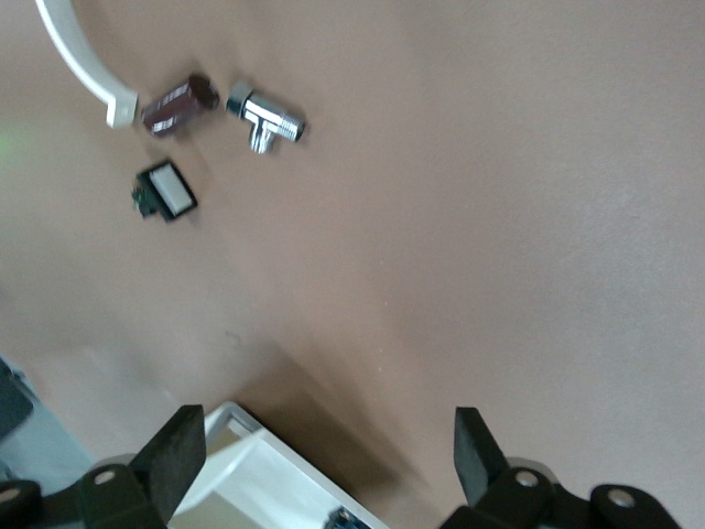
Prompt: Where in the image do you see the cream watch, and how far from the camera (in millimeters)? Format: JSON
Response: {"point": null, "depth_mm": null}

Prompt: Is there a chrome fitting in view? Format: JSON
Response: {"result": true}

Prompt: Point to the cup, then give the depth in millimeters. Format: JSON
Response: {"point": null, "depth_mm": null}

